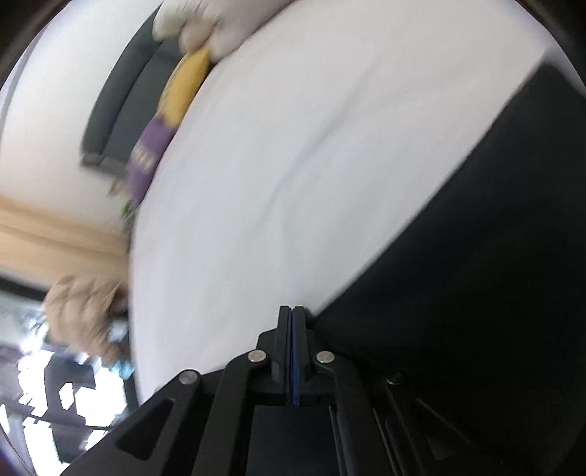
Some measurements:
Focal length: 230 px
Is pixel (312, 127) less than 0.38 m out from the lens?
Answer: Yes.
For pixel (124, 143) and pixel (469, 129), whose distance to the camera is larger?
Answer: Pixel (124, 143).
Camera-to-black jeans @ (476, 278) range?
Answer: About 0.063 m.
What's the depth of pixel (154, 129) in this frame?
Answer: About 0.872 m.
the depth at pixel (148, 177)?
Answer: About 0.896 m.
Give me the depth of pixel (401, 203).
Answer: About 0.100 m.
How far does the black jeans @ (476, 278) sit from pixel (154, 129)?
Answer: About 1.308 m.
